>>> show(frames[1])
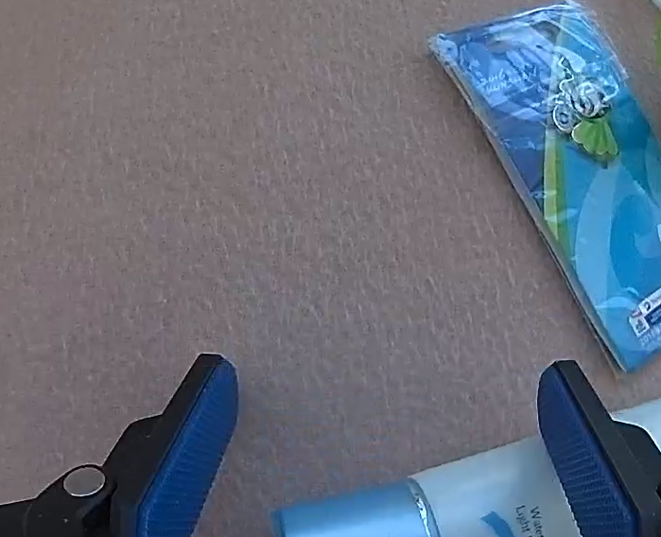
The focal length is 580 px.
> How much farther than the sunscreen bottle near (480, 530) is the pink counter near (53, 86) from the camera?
about 1.6 inches
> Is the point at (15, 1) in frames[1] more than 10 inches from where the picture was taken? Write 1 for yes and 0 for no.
0
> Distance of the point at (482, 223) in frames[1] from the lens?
about 5.9 inches
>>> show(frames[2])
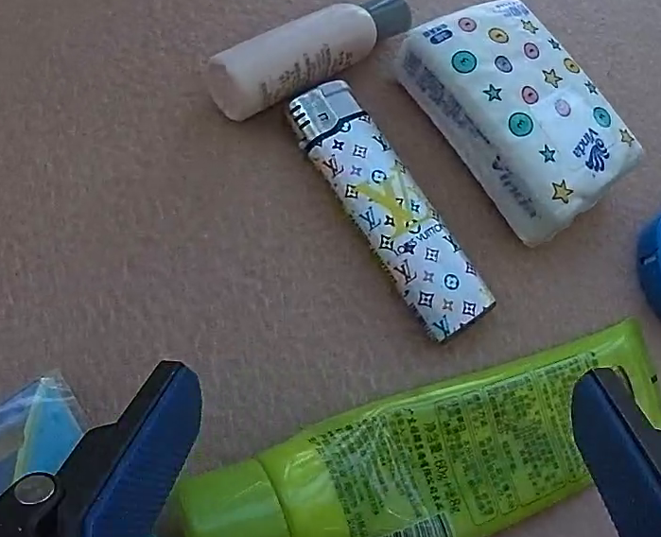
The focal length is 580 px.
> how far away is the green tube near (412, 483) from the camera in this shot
about 5.2 inches
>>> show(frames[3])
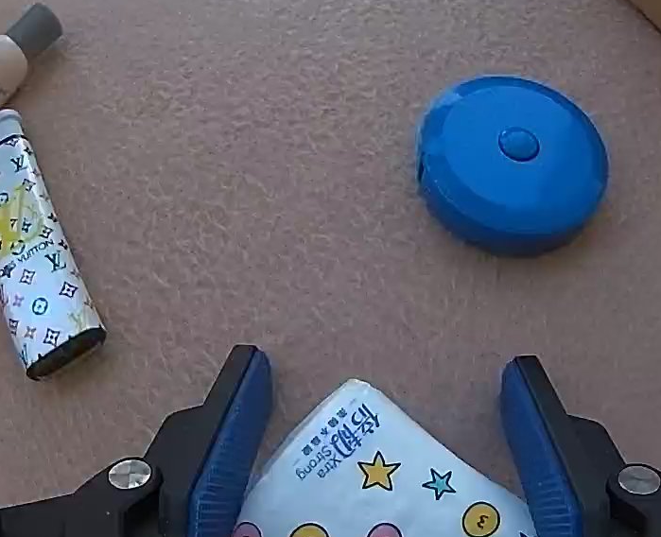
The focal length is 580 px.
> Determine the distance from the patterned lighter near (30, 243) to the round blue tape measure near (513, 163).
about 4.8 inches
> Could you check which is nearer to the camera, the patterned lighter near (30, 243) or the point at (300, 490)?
the point at (300, 490)
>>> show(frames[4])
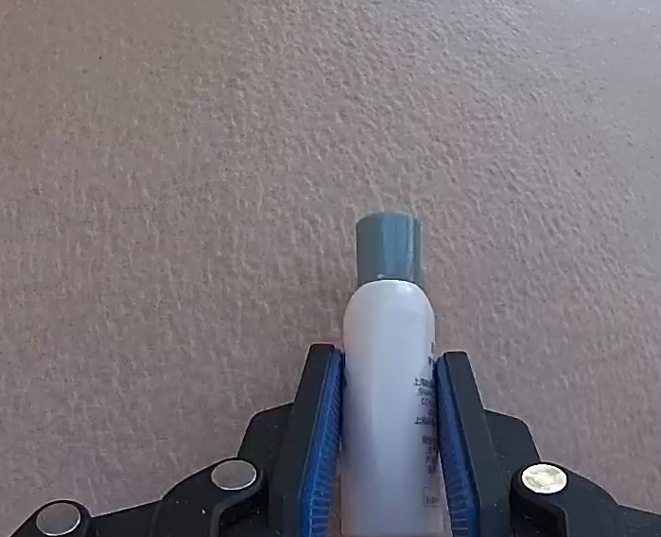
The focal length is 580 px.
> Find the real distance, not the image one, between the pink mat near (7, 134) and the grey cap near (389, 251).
about 3.9 inches
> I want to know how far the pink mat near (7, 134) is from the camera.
about 5.1 inches
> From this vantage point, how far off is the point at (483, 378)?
about 6.0 inches
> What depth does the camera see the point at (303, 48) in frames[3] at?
about 6.7 inches
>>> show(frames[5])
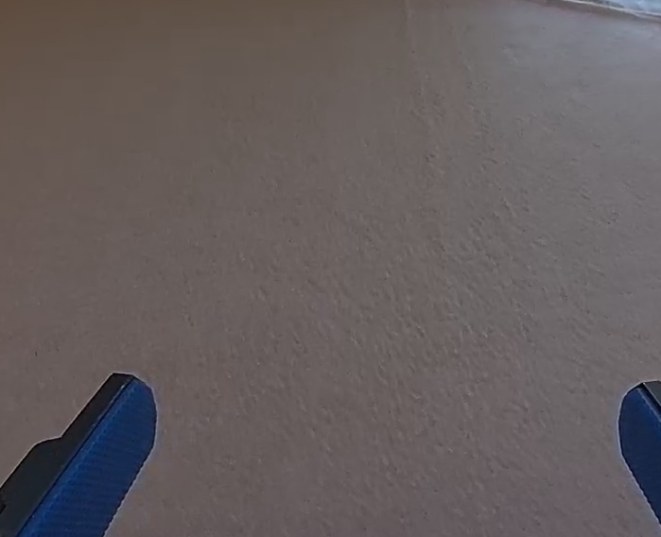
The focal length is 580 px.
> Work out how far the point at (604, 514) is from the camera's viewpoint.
about 8.3 inches
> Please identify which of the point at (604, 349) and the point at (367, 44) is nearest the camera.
the point at (604, 349)
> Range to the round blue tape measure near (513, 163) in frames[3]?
about 5.3 inches
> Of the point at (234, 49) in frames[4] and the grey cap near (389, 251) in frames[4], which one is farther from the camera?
the point at (234, 49) in frames[4]
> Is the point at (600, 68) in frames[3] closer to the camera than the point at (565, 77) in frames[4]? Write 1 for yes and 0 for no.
1
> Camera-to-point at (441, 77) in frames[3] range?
about 6.4 inches
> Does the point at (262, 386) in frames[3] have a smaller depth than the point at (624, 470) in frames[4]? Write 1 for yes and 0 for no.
1
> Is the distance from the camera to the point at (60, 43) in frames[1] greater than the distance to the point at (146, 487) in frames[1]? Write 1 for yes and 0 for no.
1
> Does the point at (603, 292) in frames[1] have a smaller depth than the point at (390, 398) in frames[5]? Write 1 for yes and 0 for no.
1
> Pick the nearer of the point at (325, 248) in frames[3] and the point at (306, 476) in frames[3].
the point at (306, 476) in frames[3]
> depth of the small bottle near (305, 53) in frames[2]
about 6.3 inches
